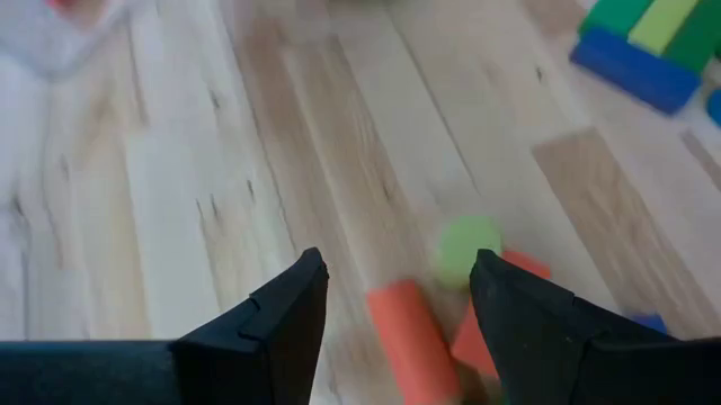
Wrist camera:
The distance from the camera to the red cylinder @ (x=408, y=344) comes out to 0.18 metres.
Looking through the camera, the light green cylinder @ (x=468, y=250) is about 0.16 metres away.
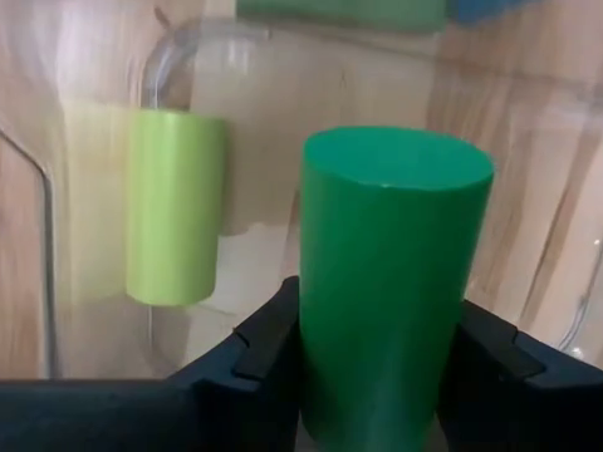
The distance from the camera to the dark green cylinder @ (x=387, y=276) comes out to 0.06 metres.
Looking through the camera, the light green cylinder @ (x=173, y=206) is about 0.13 metres away.
